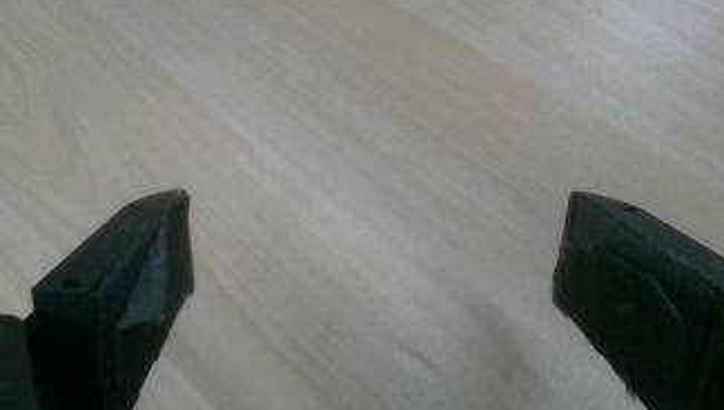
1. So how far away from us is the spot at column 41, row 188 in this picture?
0.148 m
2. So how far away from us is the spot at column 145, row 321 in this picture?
0.075 m
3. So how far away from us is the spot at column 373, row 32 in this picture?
0.179 m
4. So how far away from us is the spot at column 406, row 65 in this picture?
0.172 m
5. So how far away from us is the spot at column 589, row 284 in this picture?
0.091 m
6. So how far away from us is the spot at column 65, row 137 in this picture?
0.156 m
